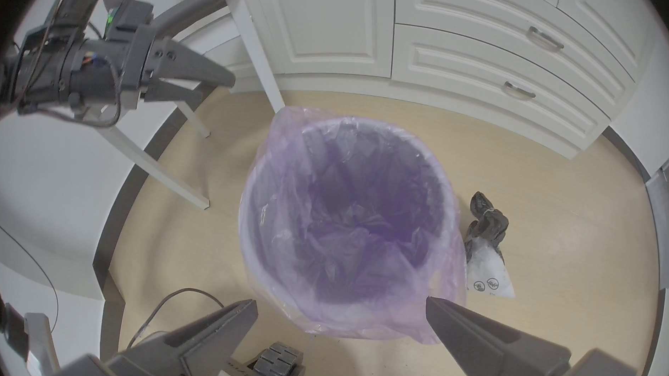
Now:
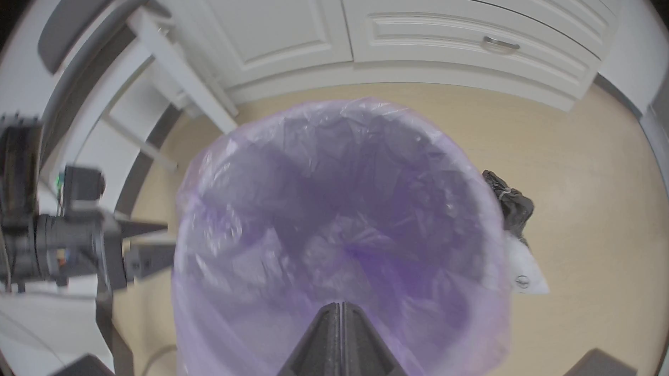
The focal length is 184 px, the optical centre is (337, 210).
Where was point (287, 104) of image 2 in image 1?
[324, 102]
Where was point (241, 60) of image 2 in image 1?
[293, 53]
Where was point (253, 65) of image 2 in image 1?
[303, 60]
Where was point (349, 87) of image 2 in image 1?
[381, 99]
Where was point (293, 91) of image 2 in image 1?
[331, 91]
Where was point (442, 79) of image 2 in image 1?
[462, 110]
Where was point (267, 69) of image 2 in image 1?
[314, 67]
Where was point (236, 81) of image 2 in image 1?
[283, 70]
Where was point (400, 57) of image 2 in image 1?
[430, 85]
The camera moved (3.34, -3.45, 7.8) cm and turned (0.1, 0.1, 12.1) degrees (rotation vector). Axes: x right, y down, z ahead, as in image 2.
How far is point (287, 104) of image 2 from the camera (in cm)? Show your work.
In image 1: (324, 102)
Lens distortion: too large to triangulate
Estimated depth: about 54.2 cm
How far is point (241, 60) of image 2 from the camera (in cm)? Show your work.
In image 1: (293, 53)
Lens distortion: too large to triangulate
Estimated depth: about 42.9 cm
